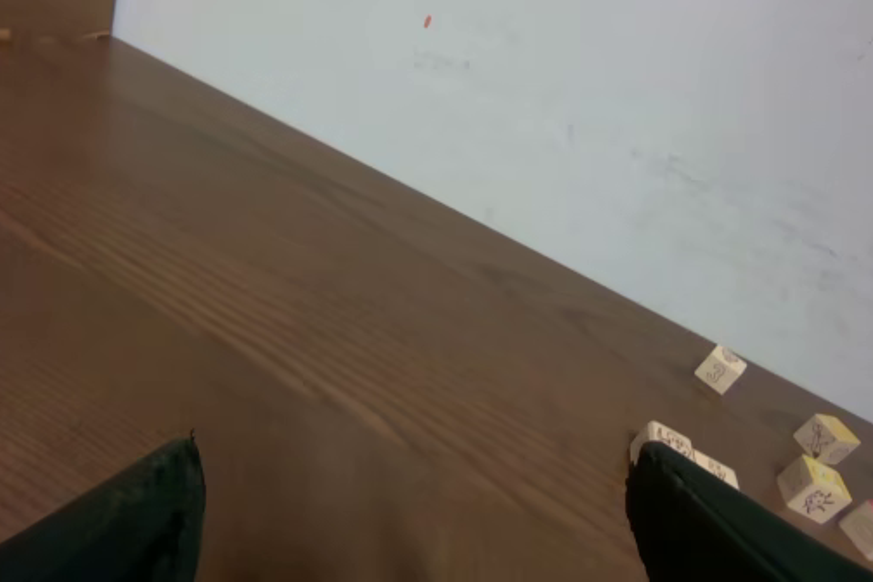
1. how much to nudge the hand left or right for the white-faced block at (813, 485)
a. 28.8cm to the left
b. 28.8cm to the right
b.
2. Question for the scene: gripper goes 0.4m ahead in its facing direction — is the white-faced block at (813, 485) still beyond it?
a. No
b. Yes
a.
